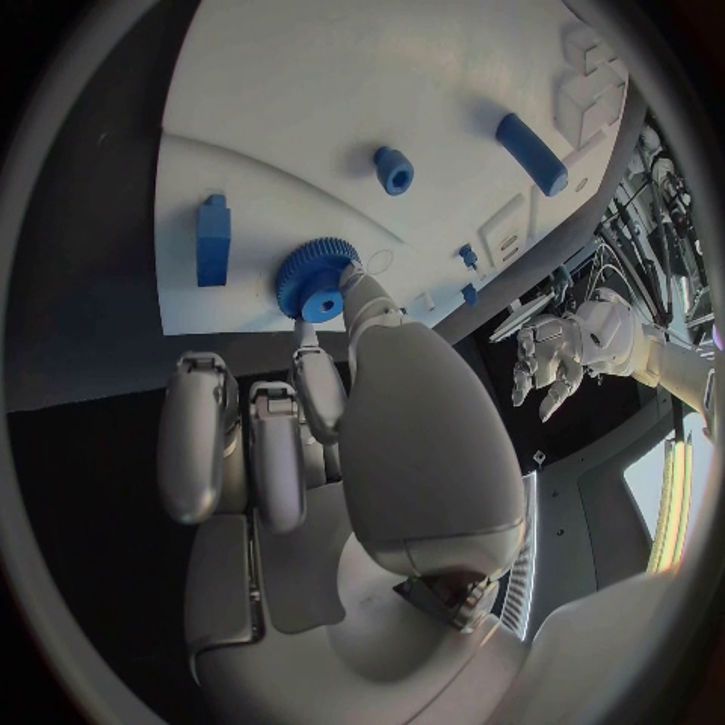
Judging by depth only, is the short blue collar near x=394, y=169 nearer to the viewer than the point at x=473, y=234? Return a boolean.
True
